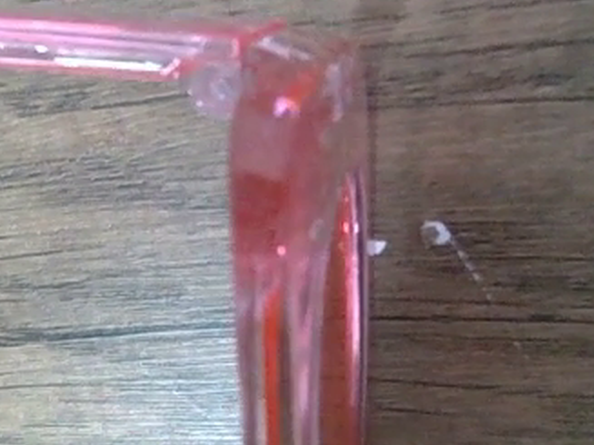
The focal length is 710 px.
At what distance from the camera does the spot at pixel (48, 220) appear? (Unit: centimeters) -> 9.5 cm
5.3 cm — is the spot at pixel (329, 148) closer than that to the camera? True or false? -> false
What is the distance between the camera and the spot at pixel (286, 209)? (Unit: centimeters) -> 8.2 cm
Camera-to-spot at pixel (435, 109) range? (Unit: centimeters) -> 7.7 cm
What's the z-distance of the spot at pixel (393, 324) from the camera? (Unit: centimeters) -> 8.6 cm
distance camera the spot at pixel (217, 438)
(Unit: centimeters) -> 9.9 cm
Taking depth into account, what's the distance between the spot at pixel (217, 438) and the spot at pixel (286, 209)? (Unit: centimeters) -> 3.8 cm
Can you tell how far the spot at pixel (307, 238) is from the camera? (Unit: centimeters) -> 8.2 cm
